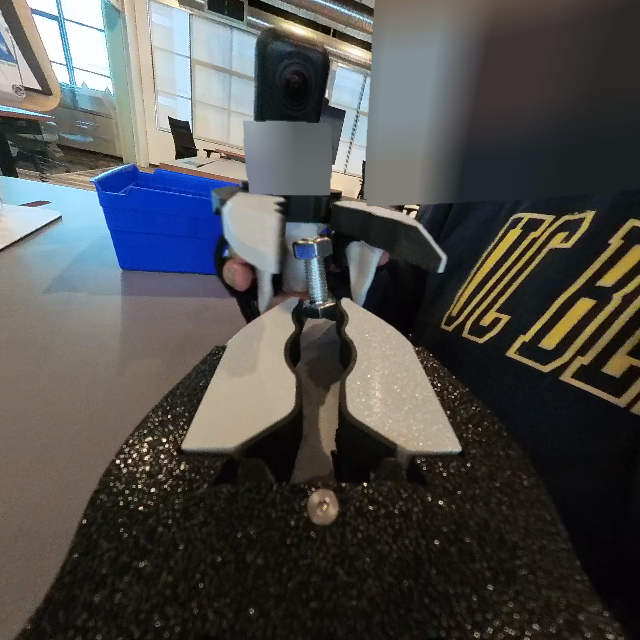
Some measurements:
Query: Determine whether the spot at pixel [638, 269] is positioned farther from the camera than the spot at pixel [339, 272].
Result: Nope.
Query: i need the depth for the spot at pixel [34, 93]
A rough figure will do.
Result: Roughly 39 cm.
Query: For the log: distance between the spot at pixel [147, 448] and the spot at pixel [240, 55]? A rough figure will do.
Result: Roughly 707 cm.
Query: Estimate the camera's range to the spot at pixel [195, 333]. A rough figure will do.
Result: Roughly 27 cm.
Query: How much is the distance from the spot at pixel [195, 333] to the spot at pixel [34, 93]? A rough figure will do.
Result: Roughly 46 cm.
